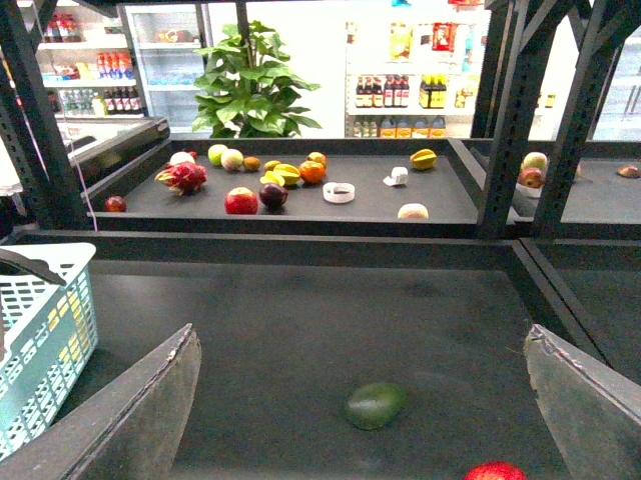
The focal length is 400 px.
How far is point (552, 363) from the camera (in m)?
0.088
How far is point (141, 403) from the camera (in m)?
0.072
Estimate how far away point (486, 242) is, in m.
0.876
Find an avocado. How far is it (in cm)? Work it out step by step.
Position in the image: (377, 404)
Edges: (357, 427), (390, 383)
Size in the image = √((390 - 357)² + (427 - 383)²) = 55 px
Real size ≈ 7.7 cm
Depth = focal length × real size / size in the image = 400 × 7.7 / 55 = 56.0 cm
